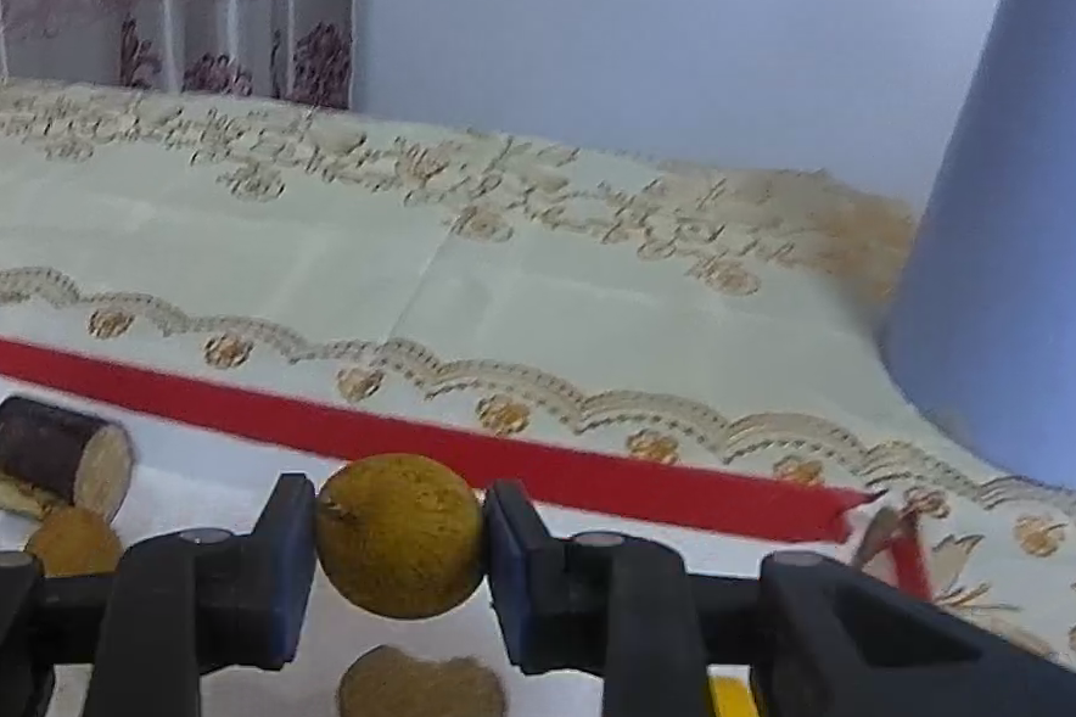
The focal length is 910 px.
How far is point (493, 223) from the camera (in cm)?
44.2
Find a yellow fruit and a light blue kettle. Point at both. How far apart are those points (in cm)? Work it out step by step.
Yellow fruit: pixel (396, 517), depth ≈ 12.7 cm
Light blue kettle: pixel (1065, 314), depth ≈ 26.4 cm
Difference across the image ≈ 24.2 cm
Depth difference = 26.4 − 12.7 = 13.7 cm
Total distance = √(difference across the image² + depth difference²) = √(24.2² + 13.7²) = 27.8 cm
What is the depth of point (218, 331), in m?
0.346
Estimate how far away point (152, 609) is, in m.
0.078
